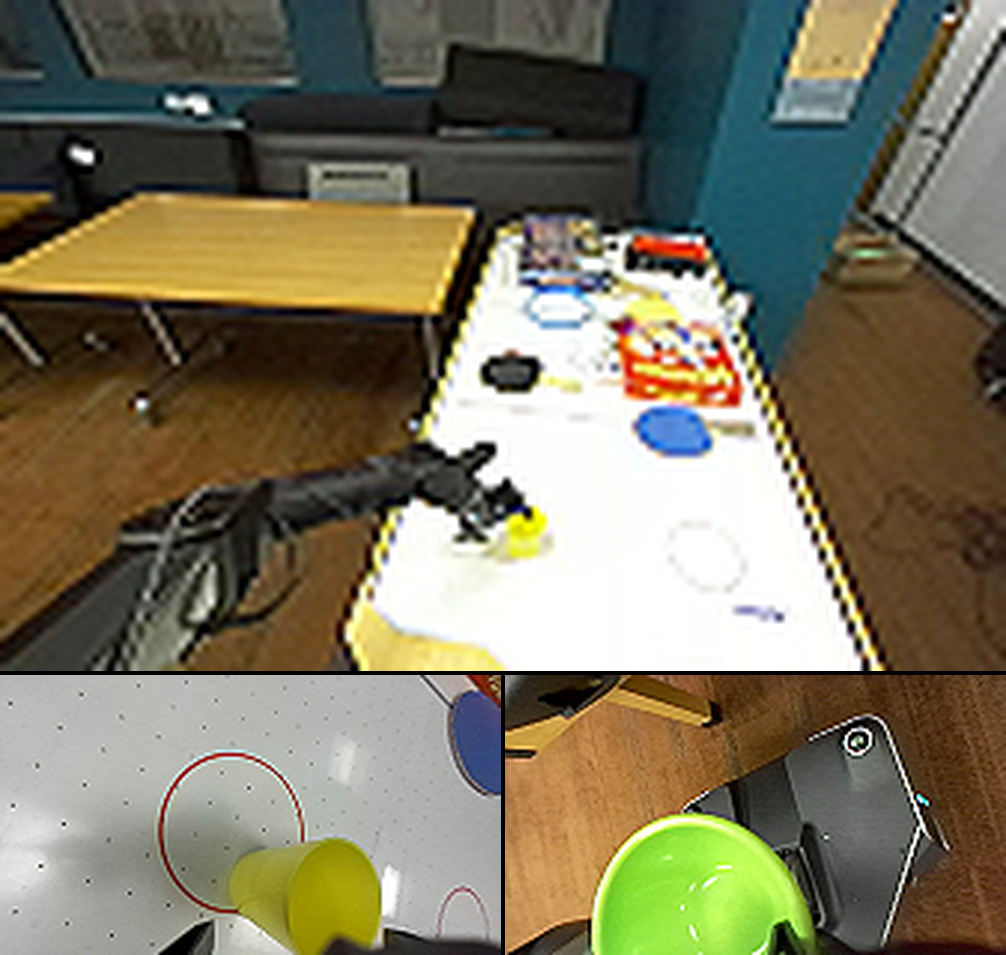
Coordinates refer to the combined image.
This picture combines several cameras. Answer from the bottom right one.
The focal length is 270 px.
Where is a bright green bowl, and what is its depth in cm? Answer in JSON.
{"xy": [694, 894], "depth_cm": 16.8}
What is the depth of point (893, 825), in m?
0.501
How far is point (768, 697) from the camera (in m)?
0.956
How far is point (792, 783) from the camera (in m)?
0.622
